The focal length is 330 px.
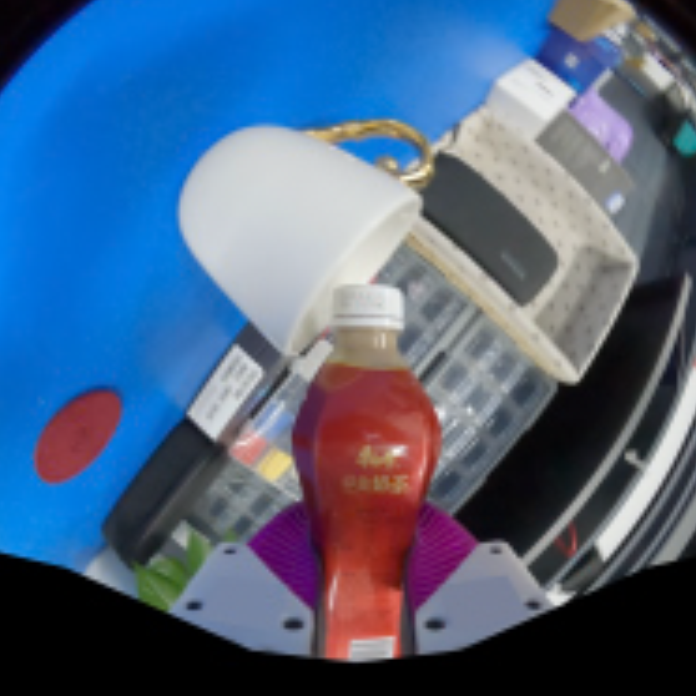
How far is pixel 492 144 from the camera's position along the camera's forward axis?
16.26 inches

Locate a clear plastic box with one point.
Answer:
(492, 376)

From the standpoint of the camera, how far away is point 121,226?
100mm

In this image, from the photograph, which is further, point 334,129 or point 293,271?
point 334,129

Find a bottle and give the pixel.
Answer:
[364, 473]

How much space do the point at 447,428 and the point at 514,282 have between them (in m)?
0.227

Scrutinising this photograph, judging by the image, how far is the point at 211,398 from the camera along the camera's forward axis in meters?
0.333

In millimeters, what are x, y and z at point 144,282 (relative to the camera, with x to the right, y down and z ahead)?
(-103, -34, 140)

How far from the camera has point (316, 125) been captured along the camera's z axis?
0.159 metres

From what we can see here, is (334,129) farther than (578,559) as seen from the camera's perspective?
No

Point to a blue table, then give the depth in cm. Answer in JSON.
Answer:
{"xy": [125, 174], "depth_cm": 8.3}

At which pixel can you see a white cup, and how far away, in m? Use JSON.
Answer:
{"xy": [297, 218], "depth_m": 0.098}

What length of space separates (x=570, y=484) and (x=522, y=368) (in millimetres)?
191

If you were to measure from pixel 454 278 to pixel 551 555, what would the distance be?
0.563 metres

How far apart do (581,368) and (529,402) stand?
0.365ft

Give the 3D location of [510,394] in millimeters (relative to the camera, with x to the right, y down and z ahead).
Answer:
(244, 68, 446)

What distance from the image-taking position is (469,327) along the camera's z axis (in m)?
0.450

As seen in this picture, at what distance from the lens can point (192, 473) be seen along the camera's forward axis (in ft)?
1.020

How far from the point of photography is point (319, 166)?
10.3cm

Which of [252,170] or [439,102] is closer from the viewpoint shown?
[252,170]

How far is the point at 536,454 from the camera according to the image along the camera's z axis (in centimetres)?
46.8
